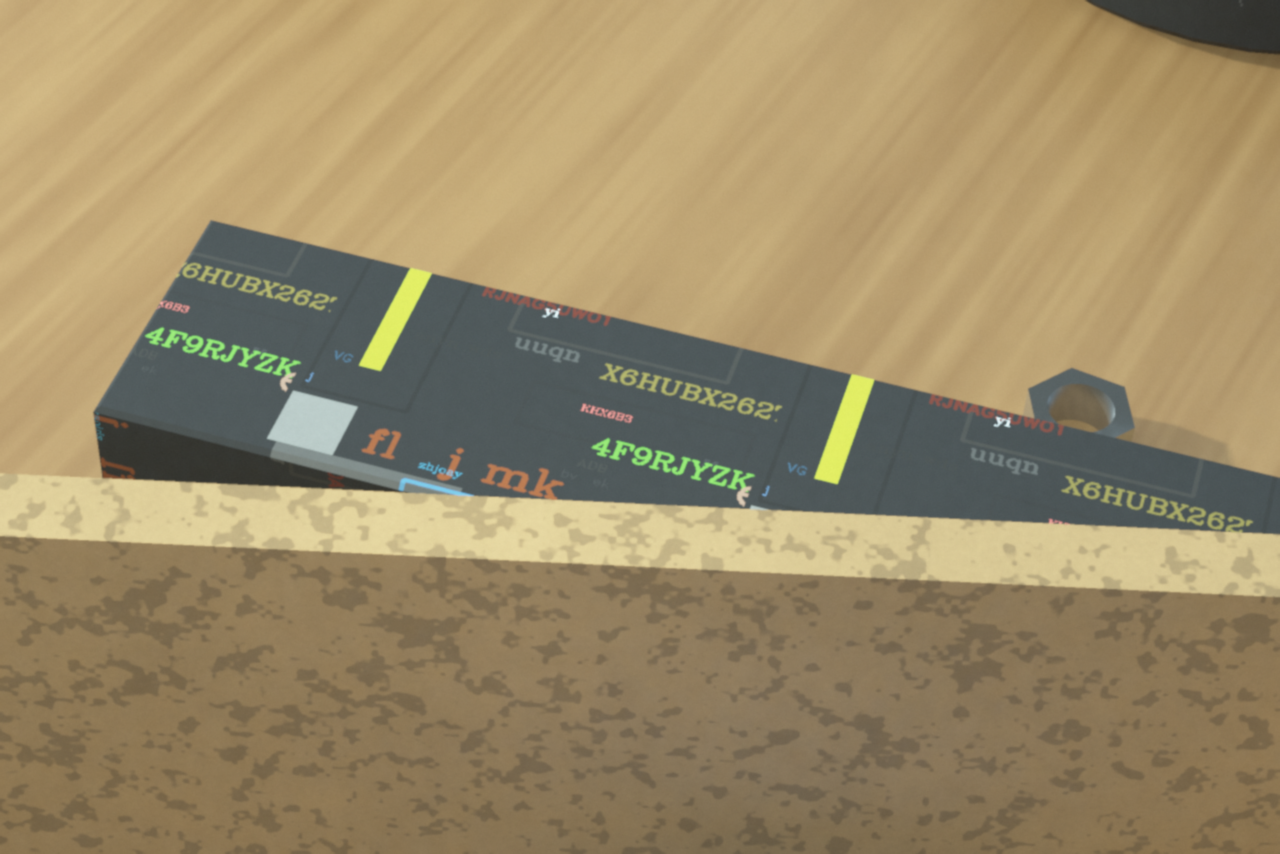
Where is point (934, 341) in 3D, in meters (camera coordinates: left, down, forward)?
(-0.050, -0.014, 0.493)

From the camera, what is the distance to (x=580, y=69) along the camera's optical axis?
1.769 feet

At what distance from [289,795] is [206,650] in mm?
31

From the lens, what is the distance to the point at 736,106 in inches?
21.00

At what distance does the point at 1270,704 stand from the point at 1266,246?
0.16 meters

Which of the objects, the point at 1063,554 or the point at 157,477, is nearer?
the point at 1063,554

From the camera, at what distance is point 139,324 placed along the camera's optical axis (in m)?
0.49

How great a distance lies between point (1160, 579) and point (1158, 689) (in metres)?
0.02

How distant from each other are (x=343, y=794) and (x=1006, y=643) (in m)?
0.09

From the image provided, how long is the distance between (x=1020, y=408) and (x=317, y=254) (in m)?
0.12

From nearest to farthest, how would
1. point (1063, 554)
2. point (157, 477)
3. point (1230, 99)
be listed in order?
point (1063, 554)
point (157, 477)
point (1230, 99)

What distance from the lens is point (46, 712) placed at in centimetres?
38.0

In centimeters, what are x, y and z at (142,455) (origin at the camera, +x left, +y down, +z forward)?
(7.3, 0.4, 42.7)

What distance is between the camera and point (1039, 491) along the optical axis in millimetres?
418

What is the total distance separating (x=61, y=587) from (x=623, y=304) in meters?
0.16

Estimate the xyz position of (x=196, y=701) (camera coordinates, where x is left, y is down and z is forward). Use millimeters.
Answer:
(58, 36, 378)

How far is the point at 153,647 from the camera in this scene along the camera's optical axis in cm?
37.0

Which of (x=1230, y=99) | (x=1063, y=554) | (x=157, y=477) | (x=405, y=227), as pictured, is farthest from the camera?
(x=1230, y=99)

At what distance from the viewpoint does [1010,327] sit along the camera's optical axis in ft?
1.63

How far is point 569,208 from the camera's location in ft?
1.68

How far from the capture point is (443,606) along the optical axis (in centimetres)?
36.2

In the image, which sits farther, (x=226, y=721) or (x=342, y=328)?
(x=342, y=328)
